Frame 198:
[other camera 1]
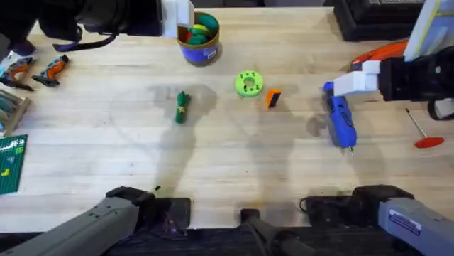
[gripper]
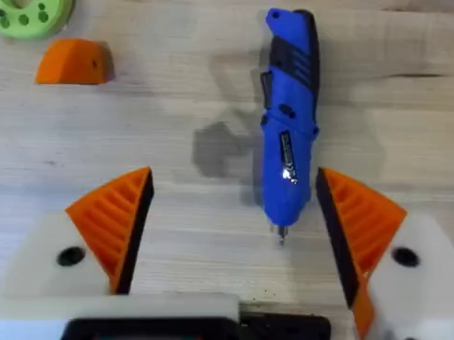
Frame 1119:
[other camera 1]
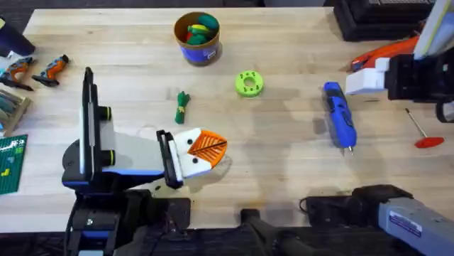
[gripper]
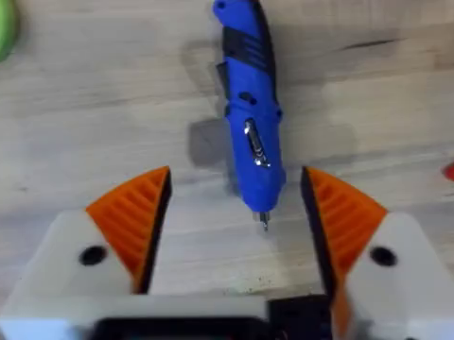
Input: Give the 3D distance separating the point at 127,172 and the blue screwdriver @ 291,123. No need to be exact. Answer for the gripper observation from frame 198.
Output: The distance separating the point at 127,172 and the blue screwdriver @ 291,123 is roughly 184 millimeters.
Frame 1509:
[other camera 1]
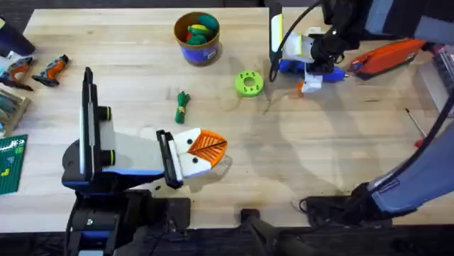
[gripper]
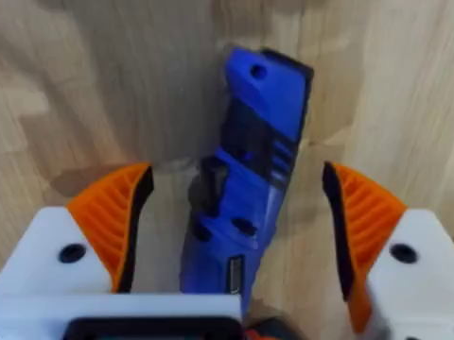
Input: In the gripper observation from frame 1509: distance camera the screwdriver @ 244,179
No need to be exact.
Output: The screwdriver @ 244,179 is at a depth of 174 millimeters.
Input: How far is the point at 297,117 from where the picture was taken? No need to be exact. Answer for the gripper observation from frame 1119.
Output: The distance from the camera to the point at 297,117 is 360 millimeters.
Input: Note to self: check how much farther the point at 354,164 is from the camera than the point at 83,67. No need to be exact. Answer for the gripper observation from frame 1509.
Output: How much farther the point at 354,164 is than the point at 83,67 from the camera: 84 millimeters.
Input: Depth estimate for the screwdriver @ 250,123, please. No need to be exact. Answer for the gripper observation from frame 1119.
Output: From where the picture was taken, the screwdriver @ 250,123 is about 318 millimeters away.
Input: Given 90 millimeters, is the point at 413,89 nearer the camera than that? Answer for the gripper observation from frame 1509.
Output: No
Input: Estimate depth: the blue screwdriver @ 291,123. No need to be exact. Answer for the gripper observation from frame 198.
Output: Along the camera's viewing axis, the blue screwdriver @ 291,123 is 313 millimeters out.
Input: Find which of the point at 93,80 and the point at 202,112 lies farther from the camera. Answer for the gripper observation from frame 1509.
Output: Comparing the point at 202,112 and the point at 93,80, the more distant object is the point at 202,112.
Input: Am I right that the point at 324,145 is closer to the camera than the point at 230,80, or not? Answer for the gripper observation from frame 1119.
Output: No
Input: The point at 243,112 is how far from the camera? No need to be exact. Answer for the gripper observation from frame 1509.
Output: In camera coordinates, the point at 243,112 has a depth of 156 millimeters.
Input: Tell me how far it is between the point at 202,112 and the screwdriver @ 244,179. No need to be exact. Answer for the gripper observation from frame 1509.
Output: The segment joining the point at 202,112 and the screwdriver @ 244,179 has a length of 45 millimeters.
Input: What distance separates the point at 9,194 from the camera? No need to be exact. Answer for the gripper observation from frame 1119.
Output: In camera coordinates, the point at 9,194 has a depth of 376 millimeters.
